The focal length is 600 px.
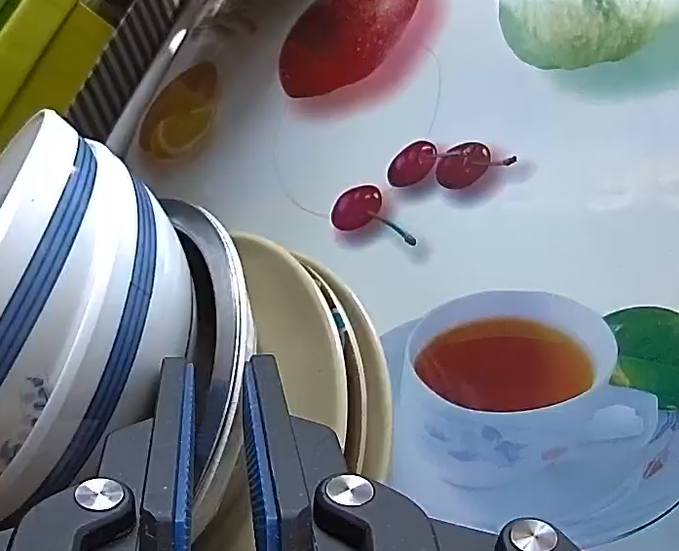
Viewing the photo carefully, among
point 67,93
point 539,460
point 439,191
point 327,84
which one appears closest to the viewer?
point 539,460

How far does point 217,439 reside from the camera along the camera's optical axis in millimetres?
124

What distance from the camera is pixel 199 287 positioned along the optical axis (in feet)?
0.464

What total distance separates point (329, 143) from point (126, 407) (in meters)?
0.150

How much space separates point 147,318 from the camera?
118 millimetres

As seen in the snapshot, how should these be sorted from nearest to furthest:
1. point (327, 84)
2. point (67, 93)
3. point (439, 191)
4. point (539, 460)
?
point (539, 460) → point (439, 191) → point (327, 84) → point (67, 93)

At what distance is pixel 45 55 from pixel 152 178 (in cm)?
17.2

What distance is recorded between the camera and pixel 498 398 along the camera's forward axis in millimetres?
150

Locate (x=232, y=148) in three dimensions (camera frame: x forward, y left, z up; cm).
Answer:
(27.6, 5.0, 6.0)

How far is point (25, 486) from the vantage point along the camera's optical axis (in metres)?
0.104

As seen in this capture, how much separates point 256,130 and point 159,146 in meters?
0.084

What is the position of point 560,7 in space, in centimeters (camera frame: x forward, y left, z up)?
(18.9, -8.3, 9.1)

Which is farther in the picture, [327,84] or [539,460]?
[327,84]

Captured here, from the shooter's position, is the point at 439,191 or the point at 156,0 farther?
the point at 156,0

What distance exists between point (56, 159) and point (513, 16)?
0.171 meters

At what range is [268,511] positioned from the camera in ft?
0.261

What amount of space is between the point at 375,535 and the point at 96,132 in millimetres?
378

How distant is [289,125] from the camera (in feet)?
0.840

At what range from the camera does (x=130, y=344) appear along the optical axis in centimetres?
11.3

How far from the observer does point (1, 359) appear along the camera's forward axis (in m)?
0.093

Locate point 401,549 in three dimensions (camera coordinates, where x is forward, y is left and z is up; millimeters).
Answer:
(73, -10, -36)

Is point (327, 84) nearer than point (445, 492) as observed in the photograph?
No

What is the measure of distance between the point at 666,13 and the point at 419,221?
110 mm
